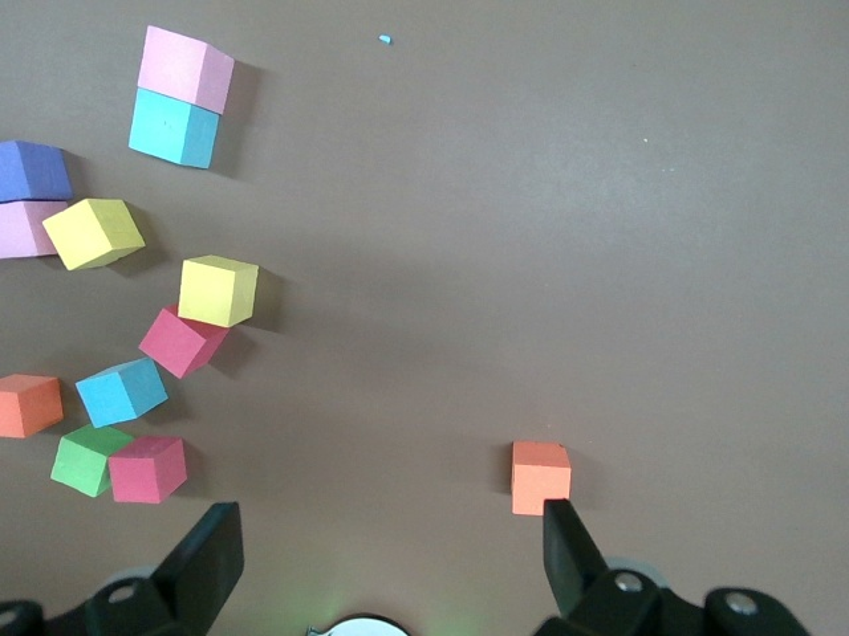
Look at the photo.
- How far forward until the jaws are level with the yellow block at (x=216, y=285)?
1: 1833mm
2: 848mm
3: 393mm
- 3: 393mm
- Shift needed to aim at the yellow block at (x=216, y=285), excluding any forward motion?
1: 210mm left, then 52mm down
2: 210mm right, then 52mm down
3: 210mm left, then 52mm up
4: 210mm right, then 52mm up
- 3: 210mm left, then 52mm up
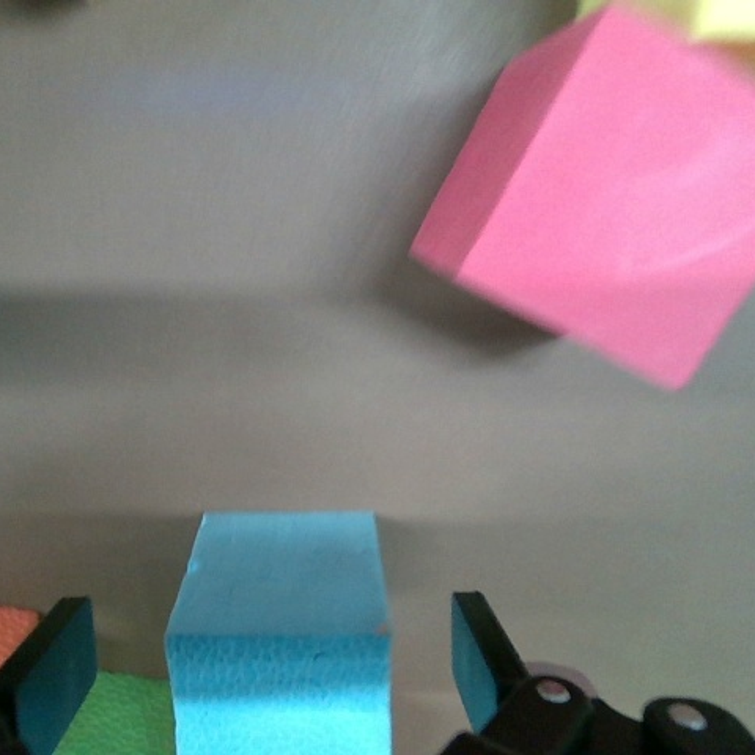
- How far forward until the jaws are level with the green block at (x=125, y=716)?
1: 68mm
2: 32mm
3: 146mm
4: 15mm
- 2: 32mm
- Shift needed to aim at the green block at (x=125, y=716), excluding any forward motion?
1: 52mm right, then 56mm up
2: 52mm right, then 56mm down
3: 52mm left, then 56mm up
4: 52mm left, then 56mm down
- 4: 52mm left, then 56mm down
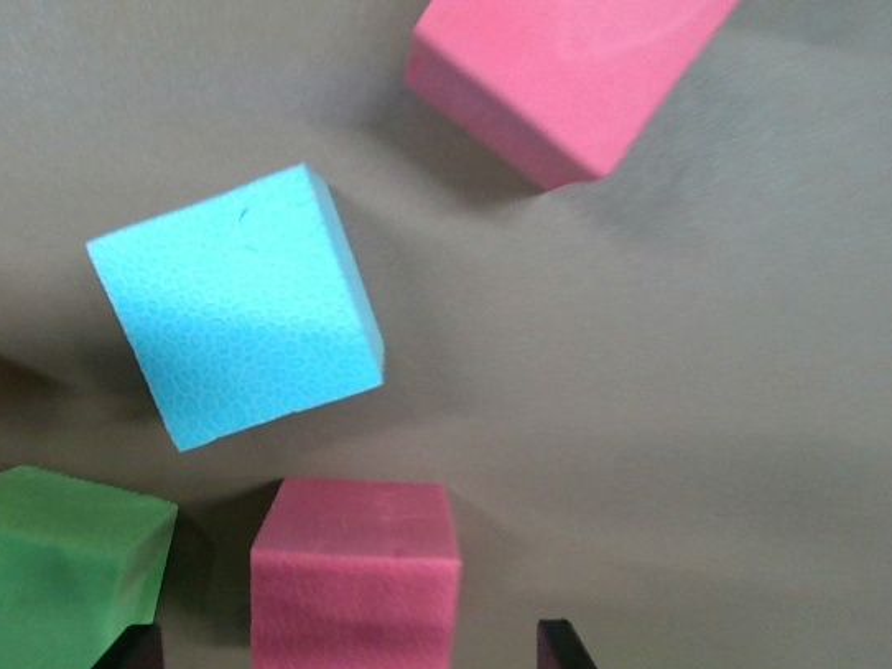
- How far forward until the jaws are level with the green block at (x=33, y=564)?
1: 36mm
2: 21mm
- 2: 21mm
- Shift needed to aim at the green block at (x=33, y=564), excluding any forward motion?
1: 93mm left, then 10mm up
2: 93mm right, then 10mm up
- 1: 93mm left, then 10mm up
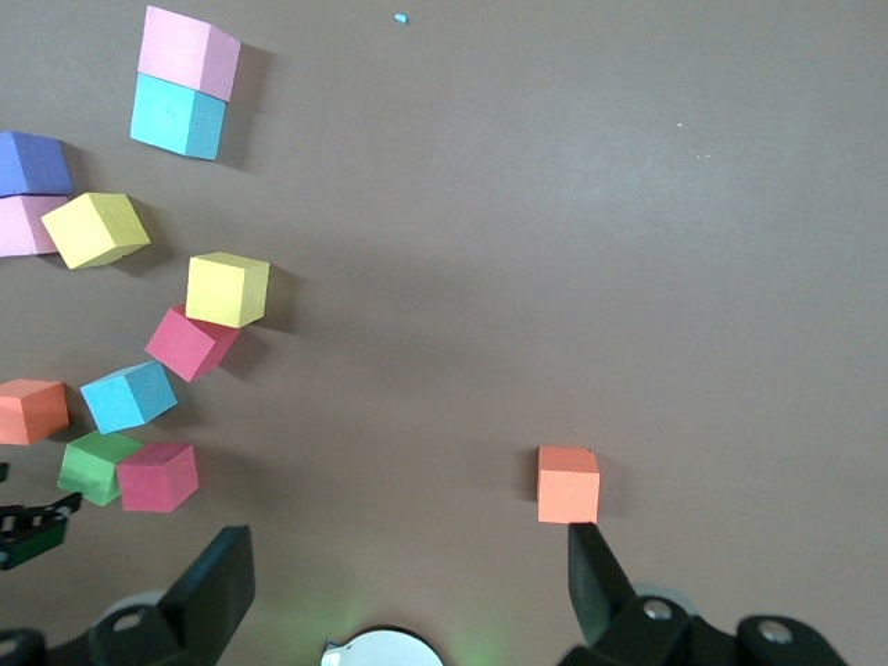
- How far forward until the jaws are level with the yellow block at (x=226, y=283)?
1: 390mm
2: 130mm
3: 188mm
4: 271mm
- 1: 390mm
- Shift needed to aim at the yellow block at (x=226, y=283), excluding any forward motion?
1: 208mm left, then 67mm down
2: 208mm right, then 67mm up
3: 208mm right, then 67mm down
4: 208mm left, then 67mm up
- 4: 208mm left, then 67mm up
